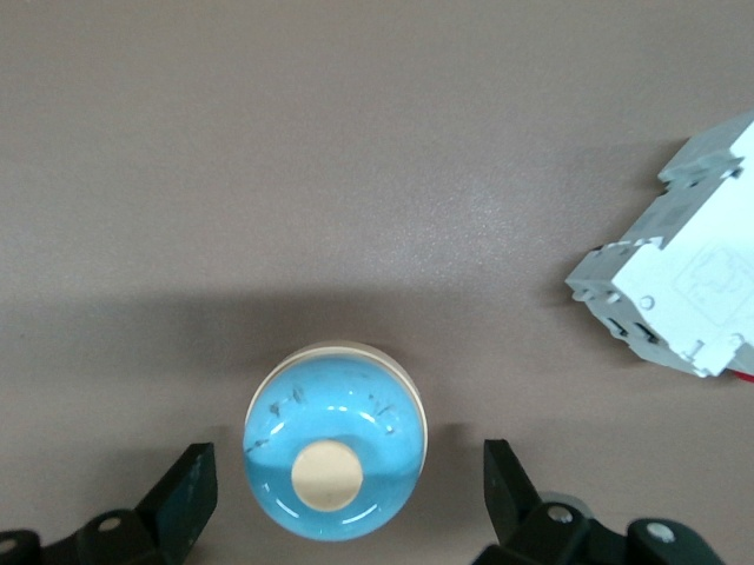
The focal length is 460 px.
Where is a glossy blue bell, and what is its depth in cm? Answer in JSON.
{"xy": [333, 456], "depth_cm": 12.6}
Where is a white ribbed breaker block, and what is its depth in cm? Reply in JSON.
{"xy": [678, 294], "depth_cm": 13.3}
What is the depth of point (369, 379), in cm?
14.2
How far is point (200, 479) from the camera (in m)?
0.137
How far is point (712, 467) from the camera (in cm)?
16.8
